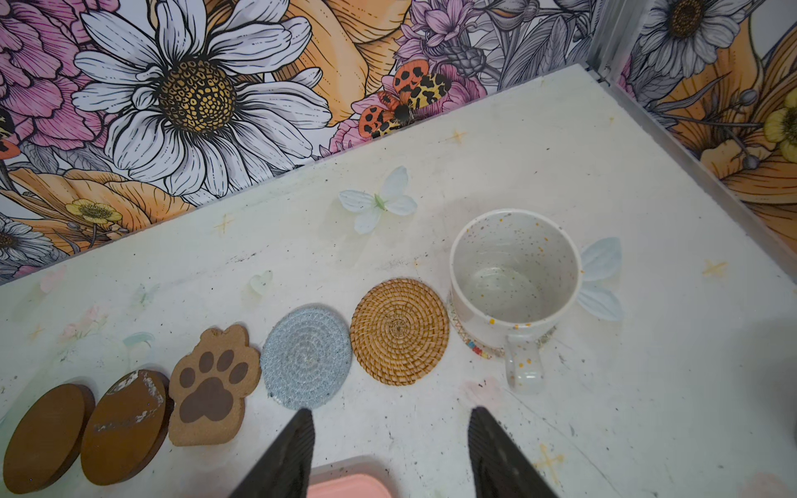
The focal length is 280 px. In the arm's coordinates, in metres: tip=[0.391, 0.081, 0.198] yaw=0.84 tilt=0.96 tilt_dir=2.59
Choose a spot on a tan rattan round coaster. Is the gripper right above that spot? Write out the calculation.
Tan rattan round coaster: pixel (398, 332)
Going straight down, the gripper lands at: (440, 416)
Gap right in the image ≈ -0.040 m
Gap up in the image ≈ 0.073 m
Image right, in the arm's axes = (cos(yaw), sin(yaw)) = (cos(0.84), sin(0.84)) = (0.667, 0.745)
Image up, in the arm's axes = (-sin(yaw), cos(yaw)) = (-0.745, 0.667)
Move = gap right × image right + gap up × image up = -0.040 × (0.667, 0.745) + 0.073 × (-0.745, 0.667) = (-0.081, 0.019) m
Target = tip + move = (0.391, 0.081) + (-0.081, 0.019) = (0.310, 0.100) m
Length of the move = √((-0.081)² + 0.019²) = 0.083 m
Lined up (within 0.02 m)? 0.083 ≥ 0.02, so no
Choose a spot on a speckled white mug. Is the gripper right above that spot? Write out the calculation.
Speckled white mug: pixel (513, 275)
Going straight down, the gripper lands at: (440, 416)
Gap right in the image ≈ 0.082 m
Gap up in the image ≈ 0.119 m
Image right, in the arm's axes = (cos(yaw), sin(yaw)) = (cos(0.84), sin(0.84)) = (0.667, 0.745)
Image up, in the arm's axes = (-sin(yaw), cos(yaw)) = (-0.745, 0.667)
Move = gap right × image right + gap up × image up = 0.082 × (0.667, 0.745) + 0.119 × (-0.745, 0.667) = (-0.034, 0.140) m
Target = tip + move = (0.391, 0.081) + (-0.034, 0.140) = (0.357, 0.221) m
Length of the move = √((-0.034)² + 0.140²) = 0.144 m
Lined up (within 0.02 m)? 0.144 ≥ 0.02, so no
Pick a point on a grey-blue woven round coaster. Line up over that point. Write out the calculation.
Grey-blue woven round coaster: pixel (305, 358)
Going straight down, the gripper lands at: (440, 416)
Gap right in the image ≈ -0.142 m
Gap up in the image ≈ 0.051 m
Image right, in the arm's axes = (cos(yaw), sin(yaw)) = (cos(0.84), sin(0.84)) = (0.667, 0.745)
Image up, in the arm's axes = (-sin(yaw), cos(yaw)) = (-0.745, 0.667)
Move = gap right × image right + gap up × image up = -0.142 × (0.667, 0.745) + 0.051 × (-0.745, 0.667) = (-0.133, -0.072) m
Target = tip + move = (0.391, 0.081) + (-0.133, -0.072) = (0.258, 0.009) m
Length of the move = √((-0.133)² + (-0.072)²) = 0.151 m
Lined up to begin with (within 0.02 m)? 0.151 ≥ 0.02, so no
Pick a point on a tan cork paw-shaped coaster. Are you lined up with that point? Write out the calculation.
Tan cork paw-shaped coaster: pixel (211, 383)
Going straight down, the gripper lands at: (440, 416)
Gap right in the image ≈ -0.256 m
Gap up in the image ≈ 0.027 m
Image right, in the arm's axes = (cos(yaw), sin(yaw)) = (cos(0.84), sin(0.84)) = (0.667, 0.745)
Image up, in the arm's axes = (-sin(yaw), cos(yaw)) = (-0.745, 0.667)
Move = gap right × image right + gap up × image up = -0.256 × (0.667, 0.745) + 0.027 × (-0.745, 0.667) = (-0.191, -0.173) m
Target = tip + move = (0.391, 0.081) + (-0.191, -0.173) = (0.200, -0.092) m
Length of the move = √((-0.191)² + (-0.173)²) = 0.258 m
Lined up (within 0.02 m)? 0.258 ≥ 0.02, so no
